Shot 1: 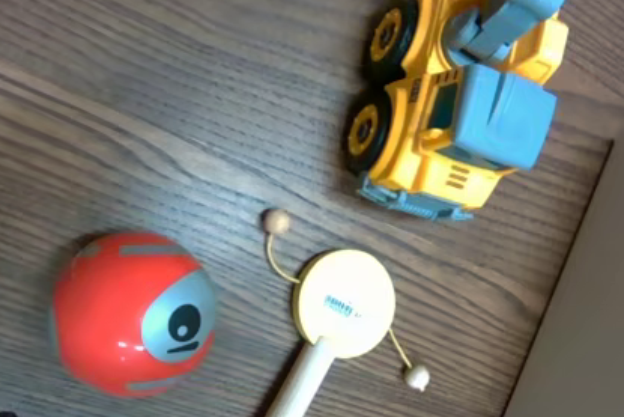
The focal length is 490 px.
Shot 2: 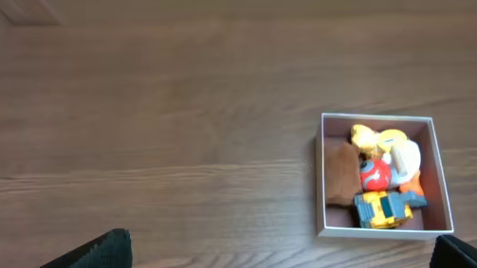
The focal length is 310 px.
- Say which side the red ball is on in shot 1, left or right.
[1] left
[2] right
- 1
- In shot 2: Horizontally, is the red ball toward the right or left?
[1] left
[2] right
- 2
